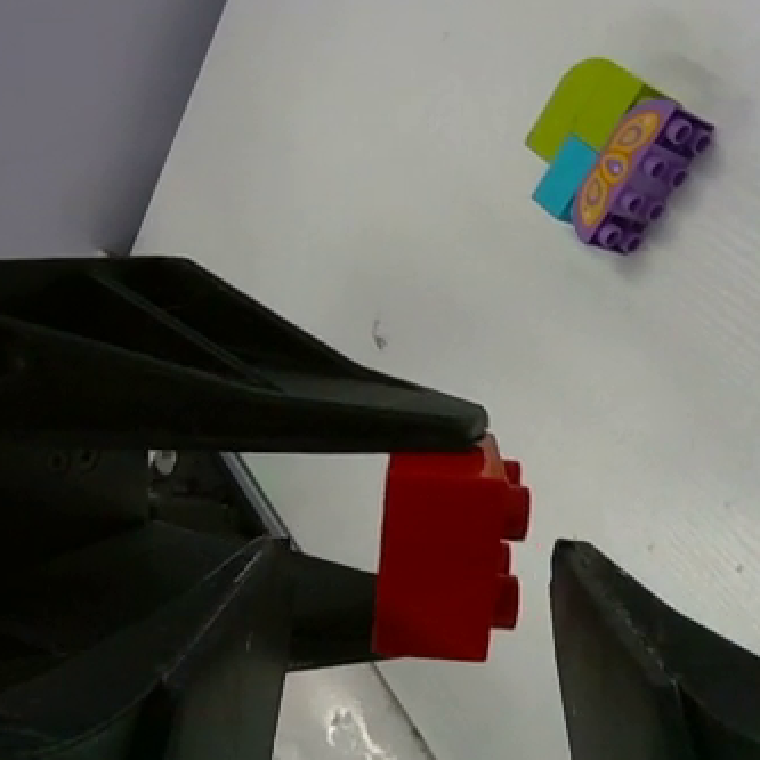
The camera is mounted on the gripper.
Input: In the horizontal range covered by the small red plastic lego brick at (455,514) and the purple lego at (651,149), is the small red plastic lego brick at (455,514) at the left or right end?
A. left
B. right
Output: A.
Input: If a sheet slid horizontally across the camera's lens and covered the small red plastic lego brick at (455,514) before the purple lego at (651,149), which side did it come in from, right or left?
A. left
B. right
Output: A.
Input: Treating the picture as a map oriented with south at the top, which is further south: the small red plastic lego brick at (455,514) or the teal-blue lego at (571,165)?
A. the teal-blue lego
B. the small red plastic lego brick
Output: A.
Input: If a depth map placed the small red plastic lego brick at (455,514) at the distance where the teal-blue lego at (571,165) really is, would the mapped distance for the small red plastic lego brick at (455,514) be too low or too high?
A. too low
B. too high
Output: B.
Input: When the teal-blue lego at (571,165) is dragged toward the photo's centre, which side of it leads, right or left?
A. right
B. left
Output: B.
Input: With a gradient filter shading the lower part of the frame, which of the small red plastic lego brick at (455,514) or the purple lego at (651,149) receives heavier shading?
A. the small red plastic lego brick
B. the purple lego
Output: A.
